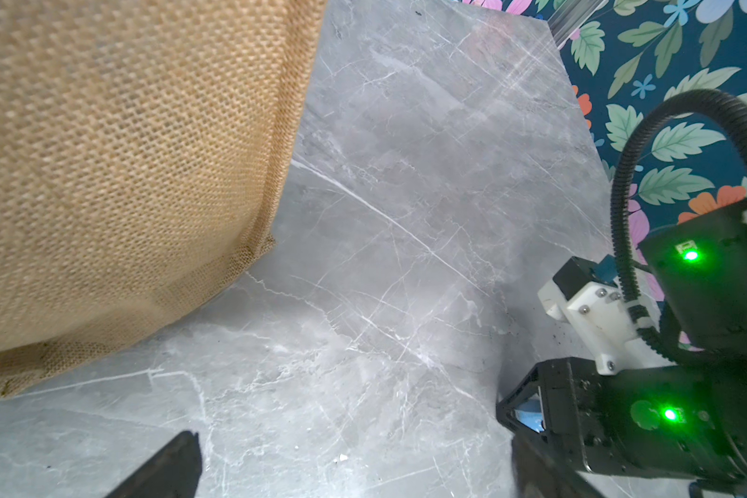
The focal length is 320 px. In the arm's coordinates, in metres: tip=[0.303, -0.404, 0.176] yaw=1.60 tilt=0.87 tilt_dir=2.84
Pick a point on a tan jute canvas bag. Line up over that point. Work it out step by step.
Tan jute canvas bag: at (116, 97)
Going straight down, the gripper lands at: (286, 410)
Error right in the image: about -0.073 m
Error up in the image: about 0.080 m
Image right, in the arm's axes = (cos(yaw), sin(yaw)) = (cos(1.60), sin(1.60)) = (-0.029, 1.000)
Image up, in the arm's axes = (-sin(yaw), cos(yaw)) = (-1.000, -0.029)
Move = error right * image right + error up * image up = -0.073 * (-0.029, 1.000) + 0.080 * (-1.000, -0.029) = (-0.078, -0.075) m
New position = tip + move = (0.303, -0.404) + (-0.078, -0.075) = (0.225, -0.479) m
Distance to move = sqrt((-0.078)^2 + (-0.075)^2) = 0.108 m
Already lined up (within 0.02 m)? 0.108 >= 0.02, so no
